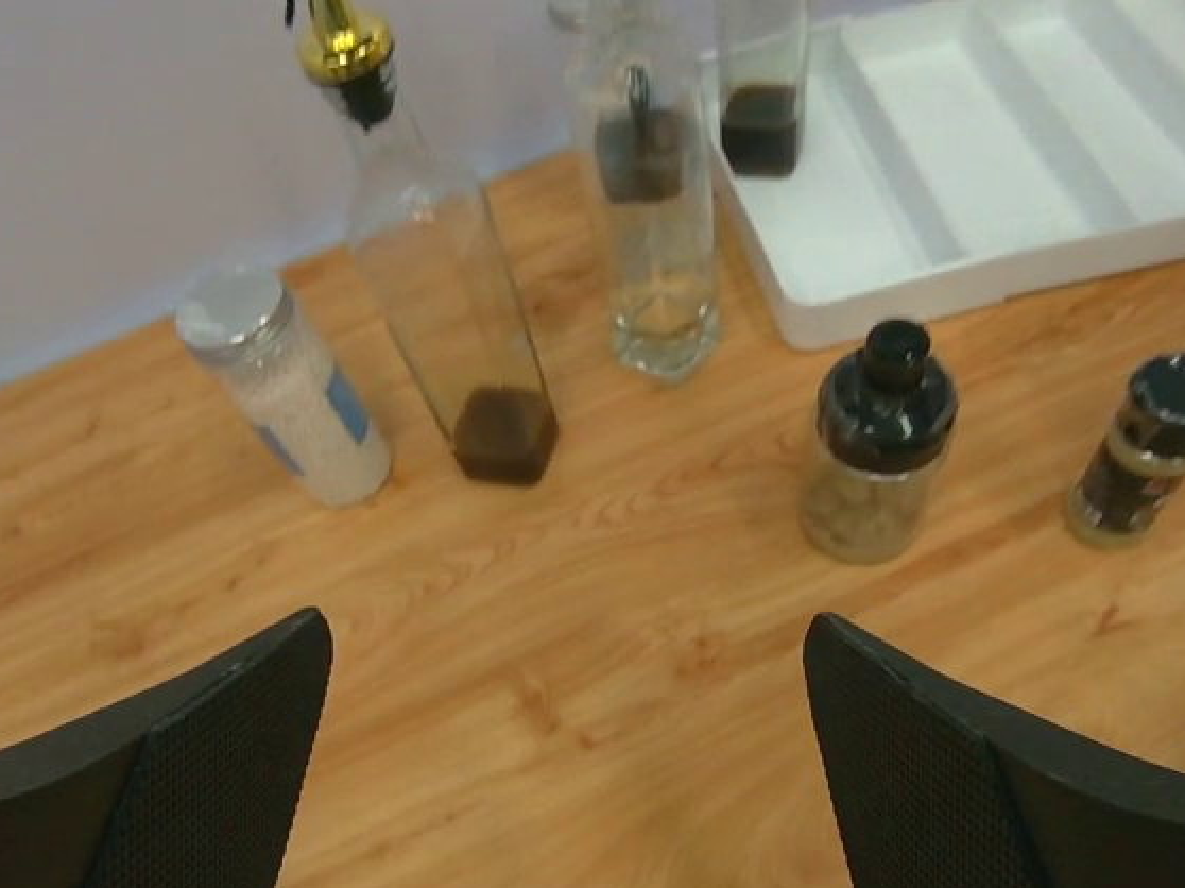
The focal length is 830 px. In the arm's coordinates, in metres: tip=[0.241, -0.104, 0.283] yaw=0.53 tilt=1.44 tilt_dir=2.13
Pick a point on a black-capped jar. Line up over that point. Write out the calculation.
Black-capped jar: at (886, 402)
Where the gripper would land: (686, 882)
Gap right in the image ≈ 0.105 m
Gap up in the image ≈ 0.166 m
Image right, in the arm's axes = (cos(yaw), sin(yaw)) = (cos(0.53), sin(0.53)) = (0.863, 0.506)
Image up, in the arm's axes = (-sin(yaw), cos(yaw)) = (-0.506, 0.863)
Move = gap right · image right + gap up · image up = 0.105 · (0.863, 0.506) + 0.166 · (-0.506, 0.863) = (0.007, 0.196) m
Goal = tip + move = (0.241, -0.104) + (0.007, 0.196) = (0.248, 0.092) m
Length of the move = √(0.007² + 0.196²) = 0.196 m
Lined up already (within 0.02 m)? 0.196 ≥ 0.02, so no
